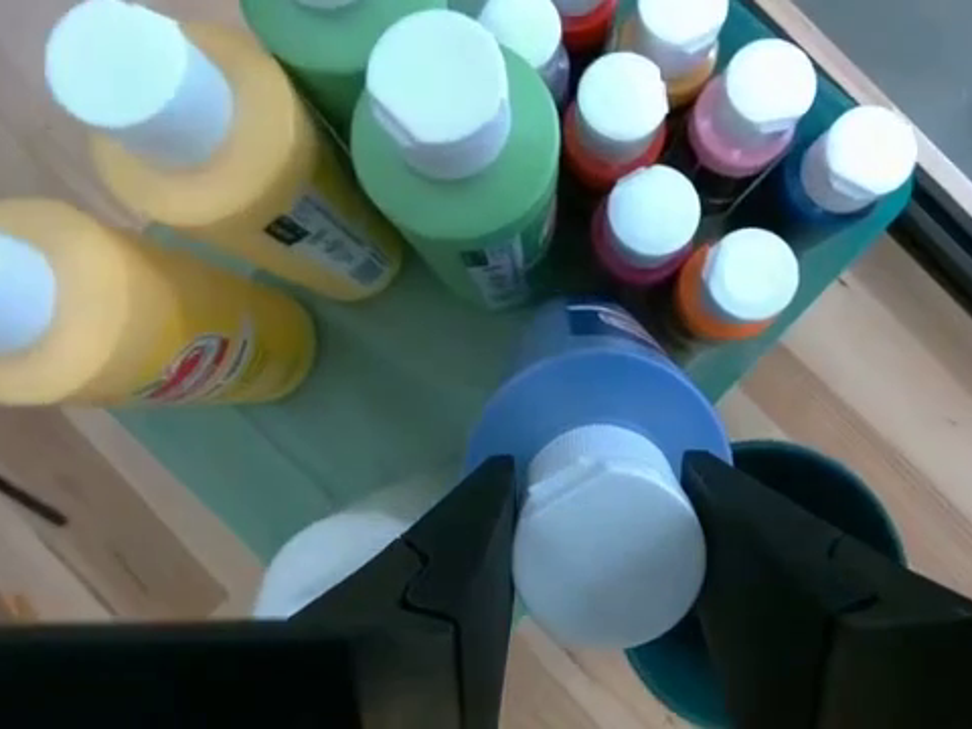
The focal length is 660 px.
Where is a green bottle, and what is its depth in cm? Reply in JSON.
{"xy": [456, 112], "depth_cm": 12.7}
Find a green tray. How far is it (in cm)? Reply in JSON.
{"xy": [276, 462], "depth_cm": 28.9}
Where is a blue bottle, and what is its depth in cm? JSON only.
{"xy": [596, 416], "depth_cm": 11.0}
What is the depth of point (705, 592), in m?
0.089
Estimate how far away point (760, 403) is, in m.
0.290
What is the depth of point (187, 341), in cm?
18.2
